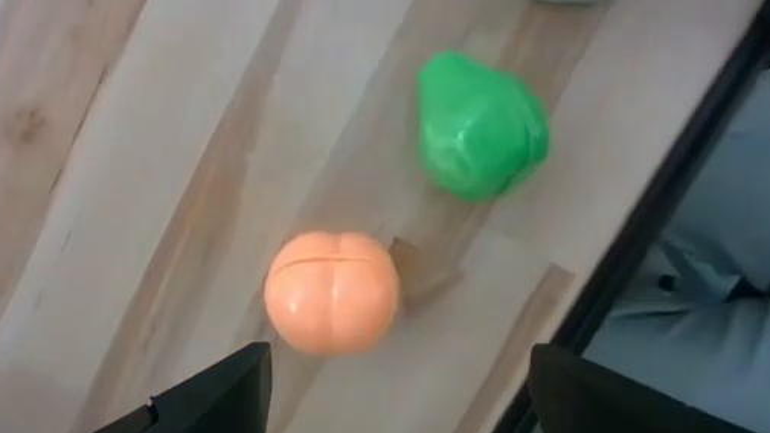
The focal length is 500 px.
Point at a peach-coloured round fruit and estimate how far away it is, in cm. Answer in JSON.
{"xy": [331, 281], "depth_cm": 19.1}
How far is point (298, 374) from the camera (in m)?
0.246
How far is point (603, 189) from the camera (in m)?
0.248
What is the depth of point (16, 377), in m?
0.224
